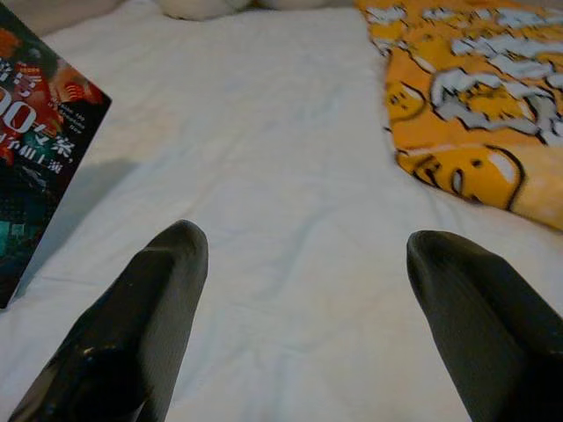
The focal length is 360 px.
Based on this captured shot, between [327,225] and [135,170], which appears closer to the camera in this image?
[327,225]

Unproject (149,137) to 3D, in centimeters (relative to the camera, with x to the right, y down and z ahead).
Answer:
(-16.5, -9.0, 44.0)

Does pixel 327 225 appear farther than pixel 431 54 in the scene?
No

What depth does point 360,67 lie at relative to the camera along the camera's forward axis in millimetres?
635

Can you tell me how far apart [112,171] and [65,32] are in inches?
26.44

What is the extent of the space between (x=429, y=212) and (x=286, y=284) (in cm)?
15.2

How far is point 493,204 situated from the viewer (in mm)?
321

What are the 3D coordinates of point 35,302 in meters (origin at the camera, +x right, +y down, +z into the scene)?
(-0.178, 0.067, 0.256)

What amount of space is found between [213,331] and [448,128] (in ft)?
1.165

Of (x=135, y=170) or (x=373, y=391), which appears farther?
(x=135, y=170)

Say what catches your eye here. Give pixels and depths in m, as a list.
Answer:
- book (35, 133): 0.278 m

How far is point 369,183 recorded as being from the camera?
1.179 ft

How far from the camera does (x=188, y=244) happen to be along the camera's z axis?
0.088 meters

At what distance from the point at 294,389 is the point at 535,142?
0.378 m

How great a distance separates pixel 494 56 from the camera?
64.4cm

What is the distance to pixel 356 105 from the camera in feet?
1.669

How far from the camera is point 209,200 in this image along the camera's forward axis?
1.121 ft

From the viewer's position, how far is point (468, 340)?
0.073 meters
